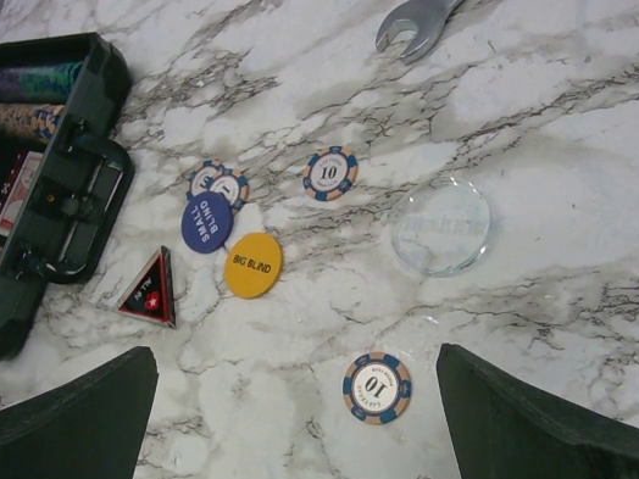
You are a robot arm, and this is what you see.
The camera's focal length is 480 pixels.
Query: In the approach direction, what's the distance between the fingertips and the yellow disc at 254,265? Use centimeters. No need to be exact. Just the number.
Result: 15
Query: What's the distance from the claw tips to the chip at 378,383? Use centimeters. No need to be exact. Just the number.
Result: 13
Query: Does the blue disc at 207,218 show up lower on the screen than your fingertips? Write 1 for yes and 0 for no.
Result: 0
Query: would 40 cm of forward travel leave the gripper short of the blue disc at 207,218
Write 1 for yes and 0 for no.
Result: 0
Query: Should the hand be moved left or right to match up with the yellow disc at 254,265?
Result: left
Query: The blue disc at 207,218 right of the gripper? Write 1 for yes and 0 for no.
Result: 0
